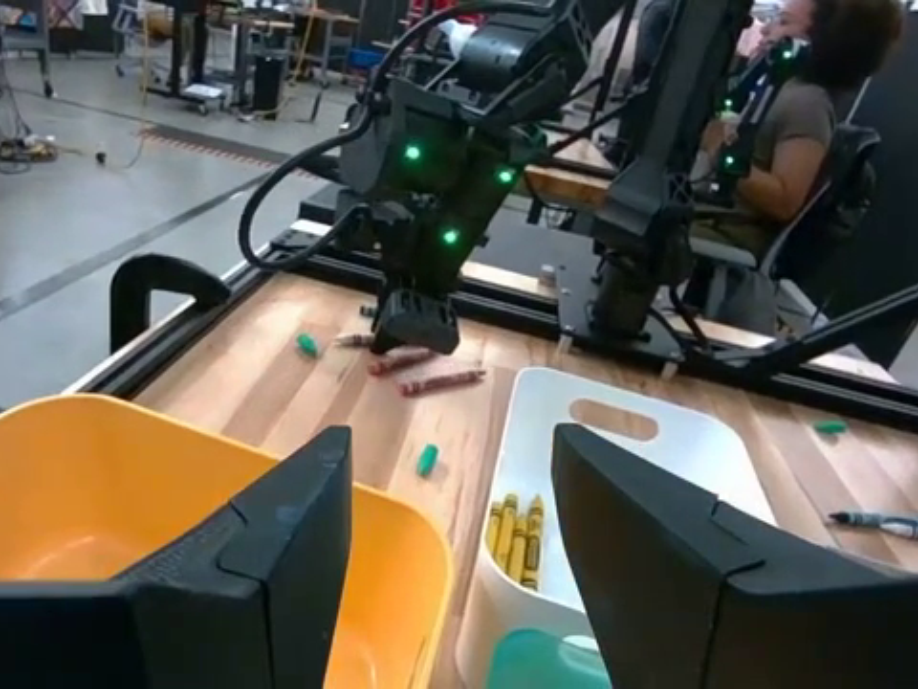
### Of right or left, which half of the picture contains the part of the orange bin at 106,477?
left

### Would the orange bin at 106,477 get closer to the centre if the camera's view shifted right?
no

